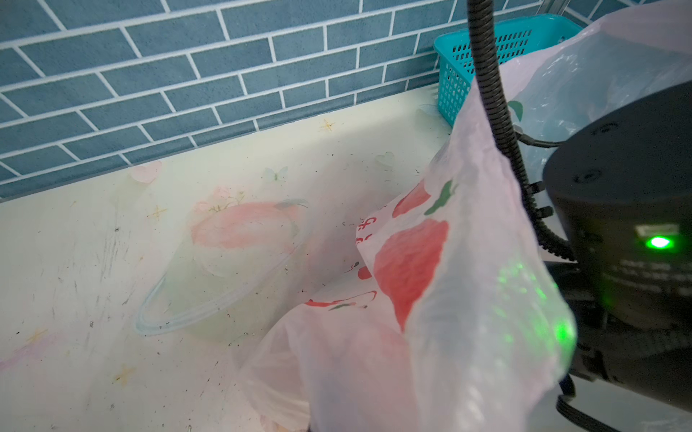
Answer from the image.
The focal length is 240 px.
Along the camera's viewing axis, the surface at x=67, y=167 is 0.430 metres out.
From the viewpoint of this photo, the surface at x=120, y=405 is 0.274 metres away.
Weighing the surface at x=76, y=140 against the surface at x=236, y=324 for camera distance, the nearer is the surface at x=236, y=324.
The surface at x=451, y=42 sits 0.418 metres from the camera.
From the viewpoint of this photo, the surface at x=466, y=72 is 0.364 metres away.
